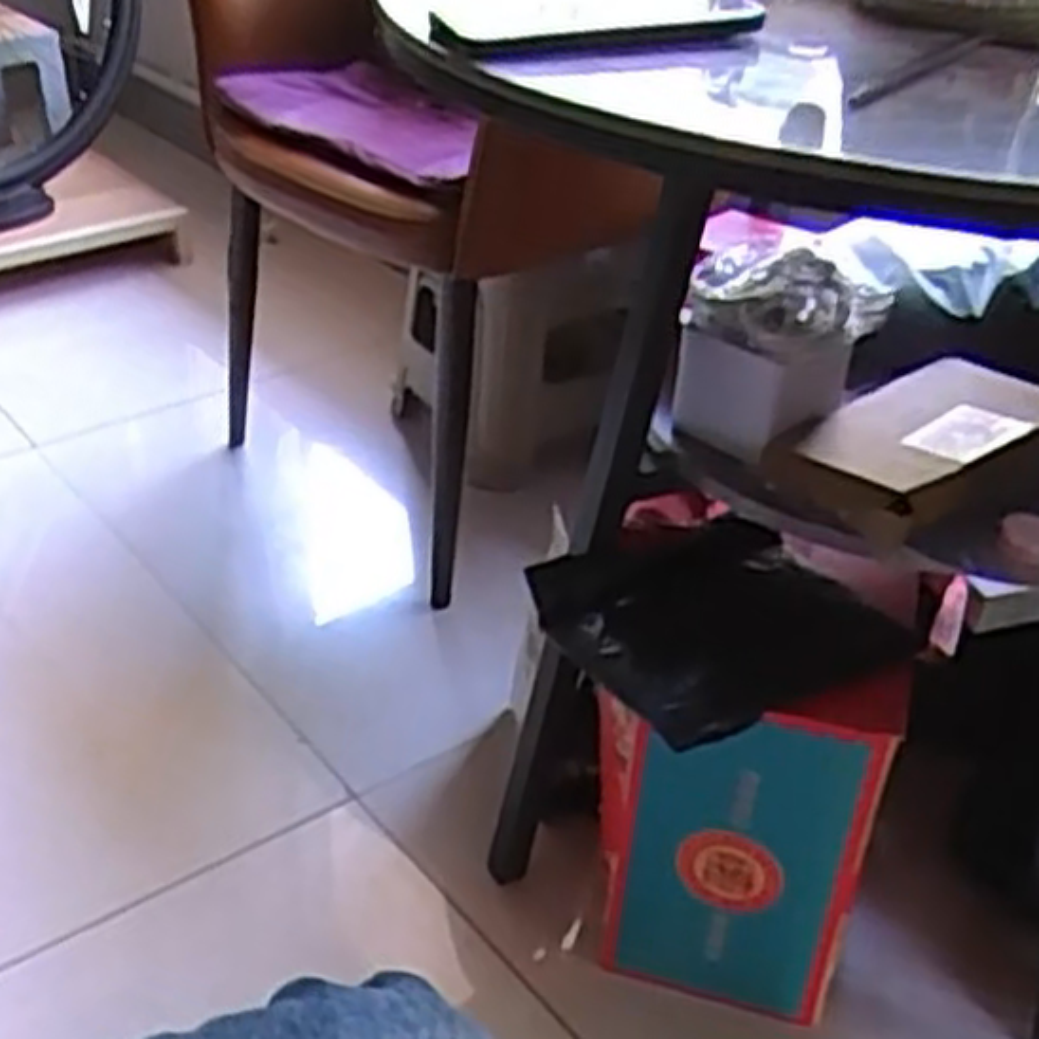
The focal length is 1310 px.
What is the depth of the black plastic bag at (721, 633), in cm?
93.8
